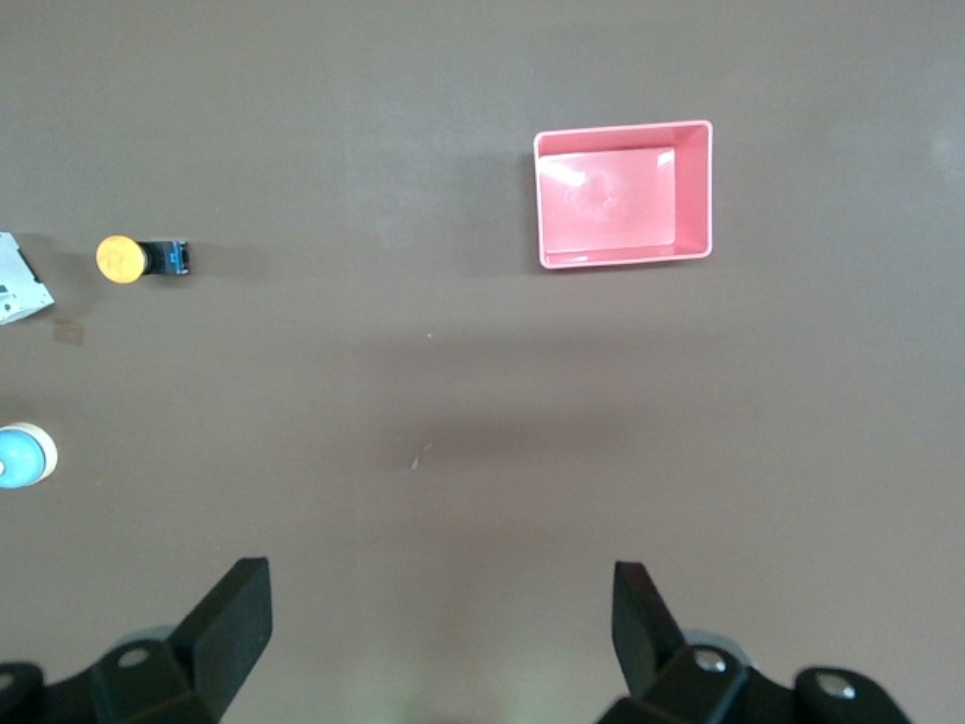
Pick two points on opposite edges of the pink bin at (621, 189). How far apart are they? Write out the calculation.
Actual size ≈ 15.1 cm
Edge pixels: (538, 200), (711, 189)
Apparent size = √((711 − 538)² + (200 − 189)²) = 173 px
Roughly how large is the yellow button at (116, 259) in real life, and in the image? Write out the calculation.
Actual size ≈ 4.0 cm
Edge pixels: (97, 259), (147, 259)
Apparent size = 147 − 97 = 50 px
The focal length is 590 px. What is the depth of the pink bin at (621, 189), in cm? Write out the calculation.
Depth = focal length × actual size / apparent size = 590 × 15.1 / 173 = 51.5 cm
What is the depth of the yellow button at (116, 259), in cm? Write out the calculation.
Depth = focal length × actual size / apparent size = 590 × 4.0 / 50 = 47.2 cm
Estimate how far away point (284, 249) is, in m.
0.549
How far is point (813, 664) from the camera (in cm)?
65.5
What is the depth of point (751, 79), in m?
0.522
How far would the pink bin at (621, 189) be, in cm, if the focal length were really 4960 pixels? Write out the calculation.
Depth = focal length × actual size / apparent size = 4960 × 15.1 / 173 = 432.9 cm
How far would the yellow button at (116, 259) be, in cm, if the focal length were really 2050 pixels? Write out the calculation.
Depth = focal length × actual size / apparent size = 2050 × 4.0 / 50 = 164.0 cm
